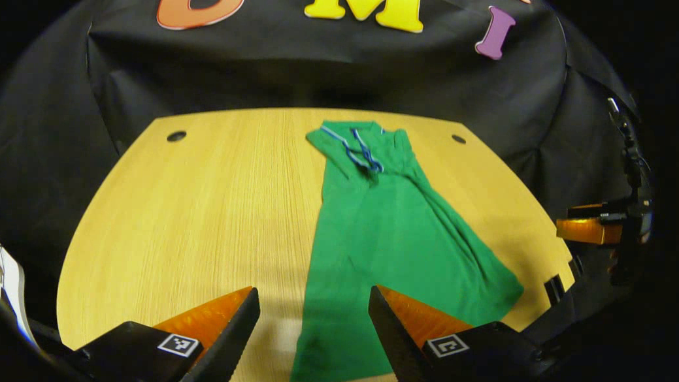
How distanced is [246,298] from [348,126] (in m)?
0.480

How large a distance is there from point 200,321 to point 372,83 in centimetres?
75.2

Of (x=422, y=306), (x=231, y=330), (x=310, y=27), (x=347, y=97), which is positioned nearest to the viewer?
(x=231, y=330)

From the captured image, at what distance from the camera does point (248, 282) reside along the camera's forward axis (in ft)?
0.663

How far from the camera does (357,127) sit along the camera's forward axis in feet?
1.663

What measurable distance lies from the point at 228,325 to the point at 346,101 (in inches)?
28.28

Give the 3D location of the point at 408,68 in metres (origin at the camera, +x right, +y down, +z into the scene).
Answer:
(0.251, -0.468, 0.576)

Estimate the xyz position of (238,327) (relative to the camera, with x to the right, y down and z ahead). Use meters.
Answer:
(-0.050, 0.083, 0.078)

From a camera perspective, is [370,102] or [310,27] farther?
[370,102]

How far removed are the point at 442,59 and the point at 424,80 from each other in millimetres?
129

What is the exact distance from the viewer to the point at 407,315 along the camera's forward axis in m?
0.094

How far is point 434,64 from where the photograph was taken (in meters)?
0.558

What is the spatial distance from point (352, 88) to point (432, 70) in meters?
0.313

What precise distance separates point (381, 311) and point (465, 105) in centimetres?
90.2

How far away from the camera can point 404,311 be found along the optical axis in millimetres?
100

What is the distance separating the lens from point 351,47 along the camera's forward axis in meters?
0.499

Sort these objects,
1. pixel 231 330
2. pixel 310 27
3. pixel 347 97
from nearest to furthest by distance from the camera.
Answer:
pixel 231 330, pixel 310 27, pixel 347 97

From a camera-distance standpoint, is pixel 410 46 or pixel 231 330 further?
pixel 410 46

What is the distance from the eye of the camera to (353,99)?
65.1 cm

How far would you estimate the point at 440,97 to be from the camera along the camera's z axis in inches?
26.30

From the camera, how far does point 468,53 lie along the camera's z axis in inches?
19.72

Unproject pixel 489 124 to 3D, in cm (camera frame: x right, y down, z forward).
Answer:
(69.5, -33.1, 73.2)

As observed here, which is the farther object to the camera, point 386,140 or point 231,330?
point 386,140
